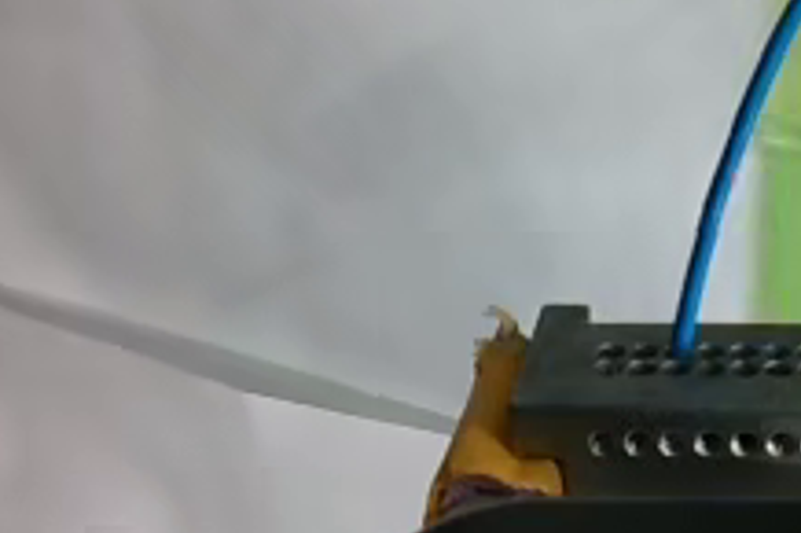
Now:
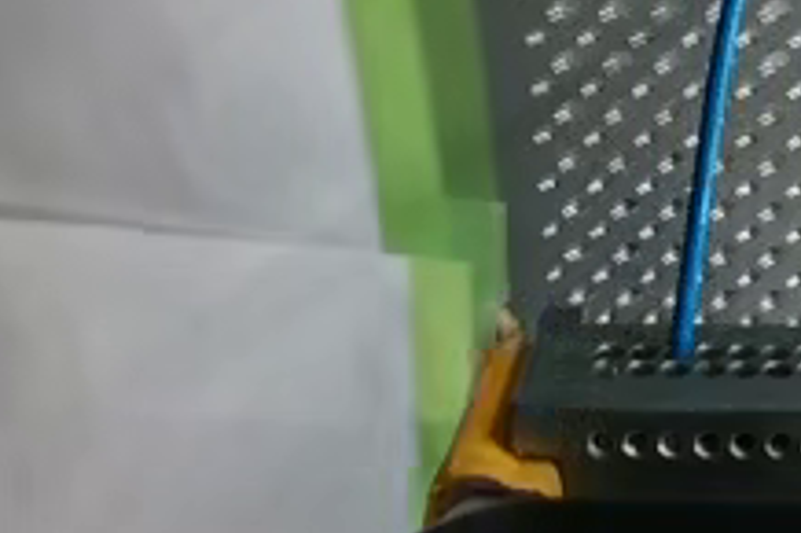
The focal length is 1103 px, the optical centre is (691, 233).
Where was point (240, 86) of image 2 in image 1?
[594, 279]
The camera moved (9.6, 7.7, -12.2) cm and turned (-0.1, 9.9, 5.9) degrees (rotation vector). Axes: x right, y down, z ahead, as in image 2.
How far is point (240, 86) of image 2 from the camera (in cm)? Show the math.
In image 1: (594, 279)
Lens distortion: small
With the camera's turn undone = (594, 279) rotated by (0.1, -9.9, -5.9) degrees = (403, 298)
Shift in y = 298 - 86 = 212 px
Pixels from centre = 298 - 233 = 65 px
Depth = (focal length * move down - pixels from centre * move ahead) / shift = (1103 * 7.7 - 65 * (-12.2)) / 212 = (8493.1 - (-793)) / 212 = 9286.1 / 212 = 43.8 cm
